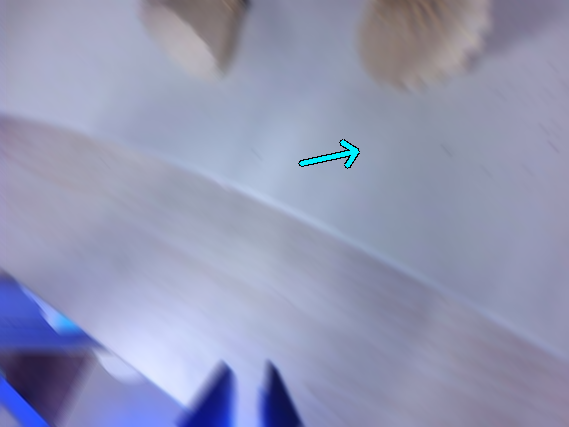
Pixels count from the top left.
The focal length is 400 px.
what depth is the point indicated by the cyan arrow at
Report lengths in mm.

225

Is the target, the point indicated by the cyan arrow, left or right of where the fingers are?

right

